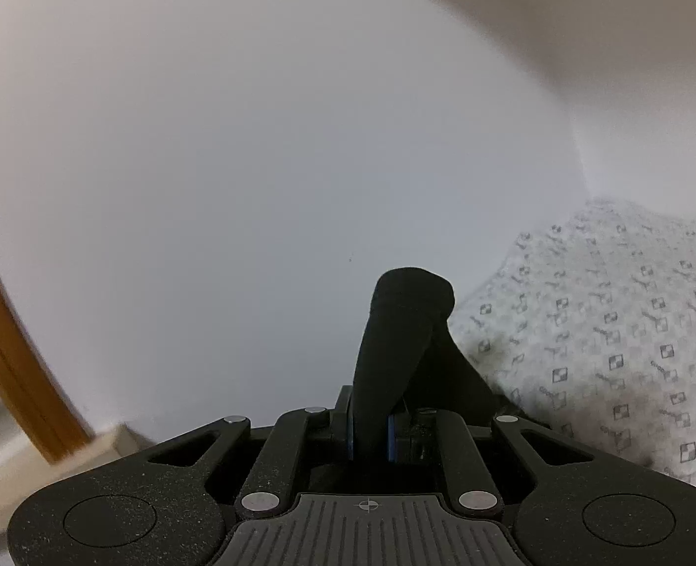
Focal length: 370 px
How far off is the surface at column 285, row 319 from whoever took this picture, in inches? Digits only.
11
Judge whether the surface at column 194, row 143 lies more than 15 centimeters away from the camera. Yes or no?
Yes.
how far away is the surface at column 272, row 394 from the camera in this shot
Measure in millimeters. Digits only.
281
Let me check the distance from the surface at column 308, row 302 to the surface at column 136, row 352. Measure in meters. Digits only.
0.14
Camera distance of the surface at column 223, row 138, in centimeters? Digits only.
25
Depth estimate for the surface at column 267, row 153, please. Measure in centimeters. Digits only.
26
